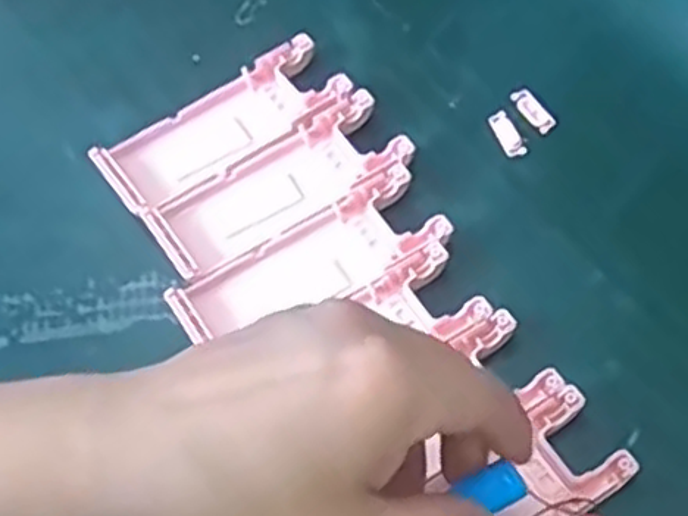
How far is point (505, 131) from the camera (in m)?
0.373
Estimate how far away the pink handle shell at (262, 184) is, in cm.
36.0
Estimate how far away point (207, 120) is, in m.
0.369
